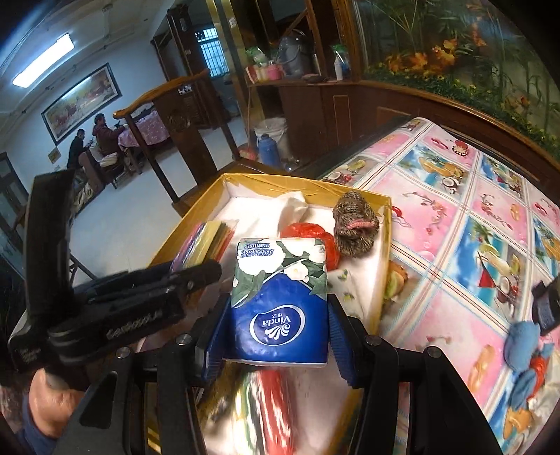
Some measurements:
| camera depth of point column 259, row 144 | 157.6cm. |
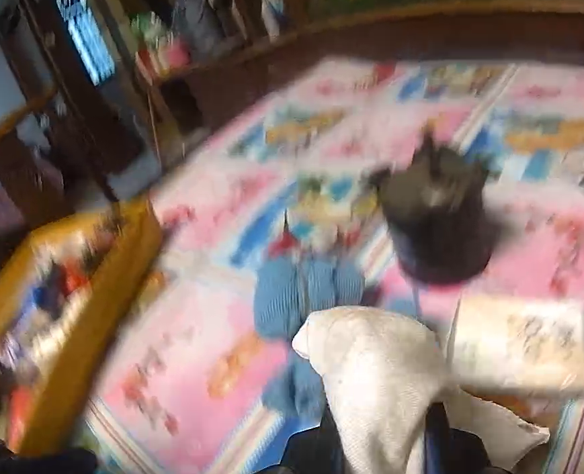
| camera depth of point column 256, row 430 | 20.2cm. |
